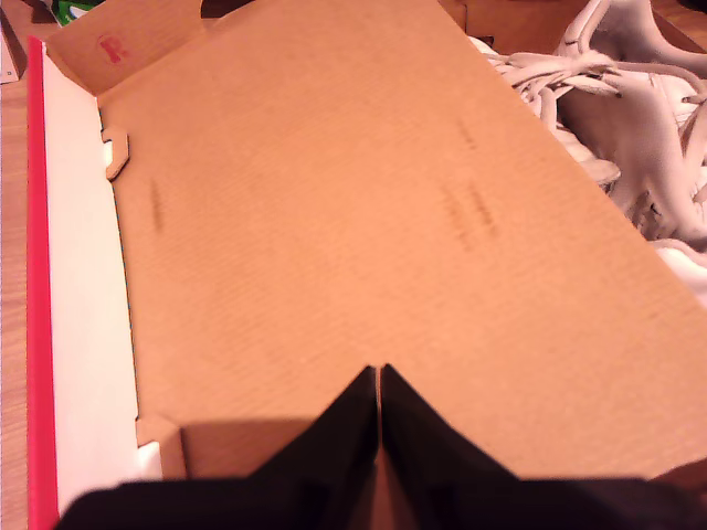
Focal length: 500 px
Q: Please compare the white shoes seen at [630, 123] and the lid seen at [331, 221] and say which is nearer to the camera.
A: the lid
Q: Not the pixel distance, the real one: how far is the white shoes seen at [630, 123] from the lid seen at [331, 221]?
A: 0.171 metres
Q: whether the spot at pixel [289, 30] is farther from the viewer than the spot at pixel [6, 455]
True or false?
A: true
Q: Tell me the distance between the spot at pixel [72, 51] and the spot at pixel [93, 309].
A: 0.193 metres
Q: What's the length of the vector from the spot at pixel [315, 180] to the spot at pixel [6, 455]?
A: 0.176 metres
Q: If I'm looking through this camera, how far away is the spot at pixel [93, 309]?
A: 0.217 metres
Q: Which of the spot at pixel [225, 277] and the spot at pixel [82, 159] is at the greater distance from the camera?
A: the spot at pixel [82, 159]
